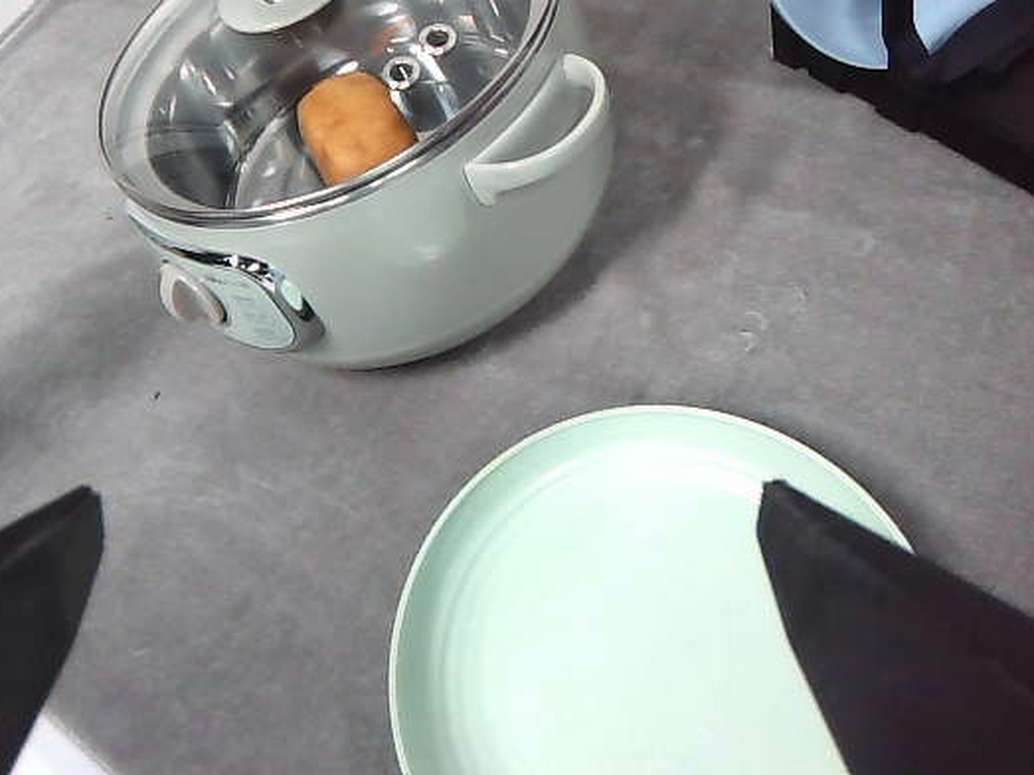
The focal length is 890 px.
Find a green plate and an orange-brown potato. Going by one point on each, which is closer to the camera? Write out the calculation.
Green plate: pixel (592, 627), depth: about 35.7 cm
Orange-brown potato: pixel (354, 127), depth: about 44.4 cm
Depths: 35.7 < 44.4
Answer: green plate
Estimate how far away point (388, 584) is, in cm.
40.3
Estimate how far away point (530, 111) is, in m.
0.37
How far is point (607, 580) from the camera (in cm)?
36.5
